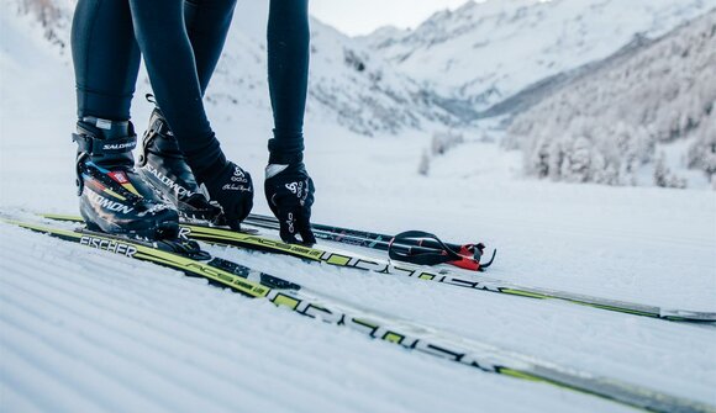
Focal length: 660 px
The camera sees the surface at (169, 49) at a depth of 50.0 in.
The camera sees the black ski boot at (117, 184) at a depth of 52.7 in.
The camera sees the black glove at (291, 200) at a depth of 54.4 in.
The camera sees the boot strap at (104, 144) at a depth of 53.9 in.
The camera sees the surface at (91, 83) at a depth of 53.3 in.
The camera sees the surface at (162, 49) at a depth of 49.8 in.
